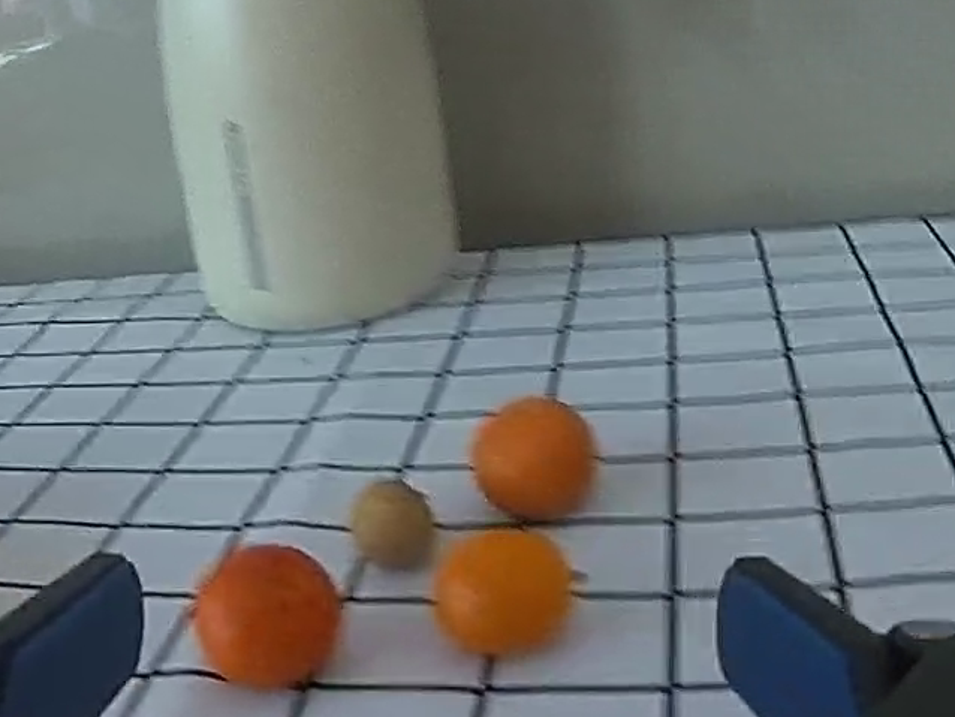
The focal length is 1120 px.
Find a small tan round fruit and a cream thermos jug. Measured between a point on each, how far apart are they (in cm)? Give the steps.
Small tan round fruit: at (391, 524), depth ≈ 32.4 cm
Cream thermos jug: at (306, 87), depth ≈ 49.4 cm
Gap across the image ≈ 16.9 cm
Depth gap = 49.4 - 32.4 = 17.0 cm
Distance = sqrt(gap across the image^2 + depth gap^2) = sqrt(16.9^2 + 17.0^2) = 24.0 cm
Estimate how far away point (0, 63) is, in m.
0.668
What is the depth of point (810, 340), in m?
0.444
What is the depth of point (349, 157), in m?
0.508
